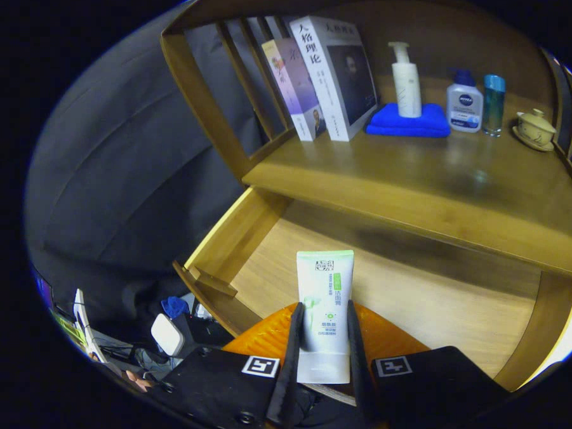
How far into the scene is the open drawer near (426, 296), counting from the camera?
=> around 20.2 cm
What depth would a depth sensor at the camera report for the spot at pixel (207, 169)?
=> around 77.5 cm
At what distance from the camera does the spot at pixel (452, 217) appear?
=> around 14.9 cm
Given 30 cm, is the spot at pixel (436, 318) nearer the camera than that?
=> yes
How far is the spot at pixel (320, 230) from me, looking through this camera?
=> around 35.4 cm
How far off is the spot at pixel (175, 115) from whoever took this picture?
=> around 58.1 cm
Report the depth value at the spot at pixel (306, 75).
=> around 26.4 cm
How far away from the viewer does the spot at pixel (315, 75) sit?
=> around 22.9 cm
